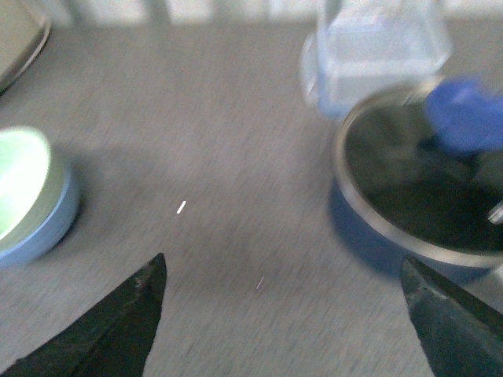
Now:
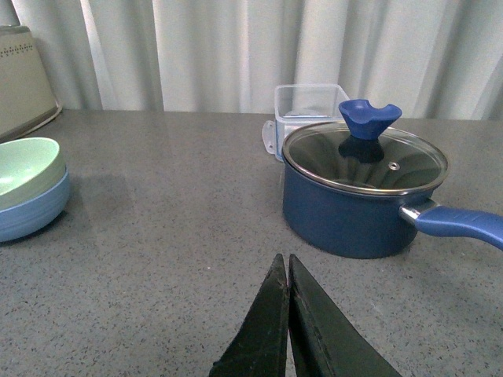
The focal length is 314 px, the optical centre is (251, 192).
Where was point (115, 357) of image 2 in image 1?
out of view
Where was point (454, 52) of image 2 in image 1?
out of view
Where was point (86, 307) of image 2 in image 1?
out of view
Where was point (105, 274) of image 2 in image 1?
hidden
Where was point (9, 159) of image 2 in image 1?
out of view
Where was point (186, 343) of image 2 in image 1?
out of view
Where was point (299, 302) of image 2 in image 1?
on the gripper
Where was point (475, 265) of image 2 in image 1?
out of view
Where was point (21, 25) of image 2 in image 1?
out of view
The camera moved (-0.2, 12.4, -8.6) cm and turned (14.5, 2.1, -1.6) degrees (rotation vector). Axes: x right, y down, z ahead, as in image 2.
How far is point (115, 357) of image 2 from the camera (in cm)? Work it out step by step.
Match in image 1: out of view, so can't triangulate
Depth ~ 24.0 cm
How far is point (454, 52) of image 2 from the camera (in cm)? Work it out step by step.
Match in image 1: out of view, so can't triangulate
Depth ~ 66.3 cm
